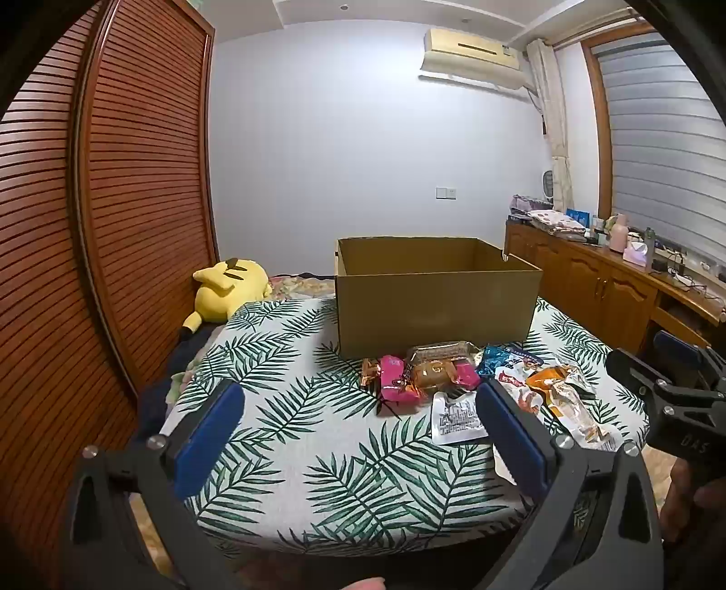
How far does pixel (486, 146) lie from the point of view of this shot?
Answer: Looks like 1.89 meters.
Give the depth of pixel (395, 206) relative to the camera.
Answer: About 2.08 meters.
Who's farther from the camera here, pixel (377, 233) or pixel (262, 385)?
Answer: Pixel (377, 233) is deeper.
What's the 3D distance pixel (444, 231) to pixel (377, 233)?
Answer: It comes to 0.56 meters.
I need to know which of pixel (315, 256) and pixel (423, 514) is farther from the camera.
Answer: I'd go with pixel (315, 256).
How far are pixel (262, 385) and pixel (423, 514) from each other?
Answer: They're about 0.24 meters apart.
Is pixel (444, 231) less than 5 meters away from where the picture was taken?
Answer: yes
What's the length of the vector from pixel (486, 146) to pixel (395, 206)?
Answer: 0.97 meters or so.
